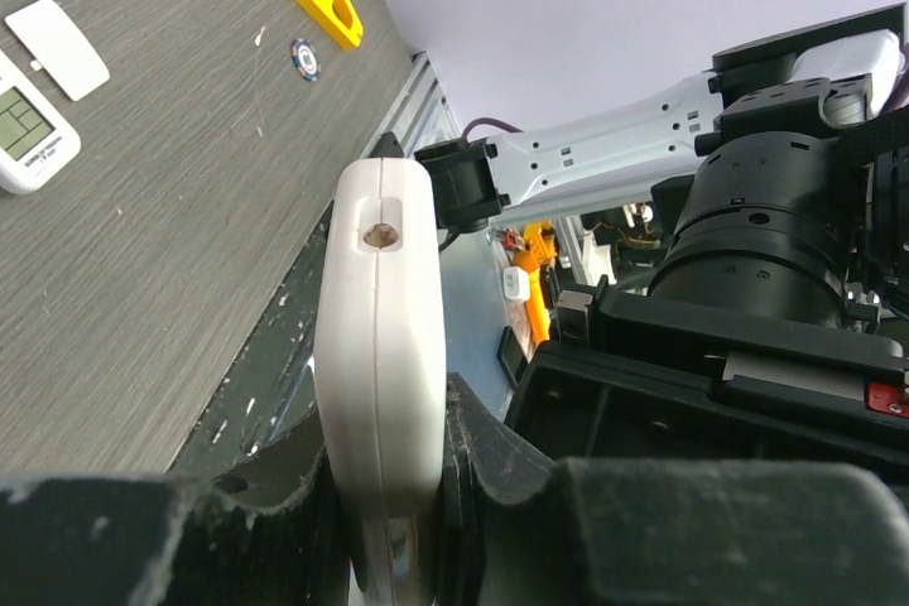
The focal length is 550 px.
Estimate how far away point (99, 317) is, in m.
0.315
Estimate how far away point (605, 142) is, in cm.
47.3
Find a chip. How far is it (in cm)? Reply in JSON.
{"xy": [306, 62], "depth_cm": 52.5}
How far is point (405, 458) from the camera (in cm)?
7.1
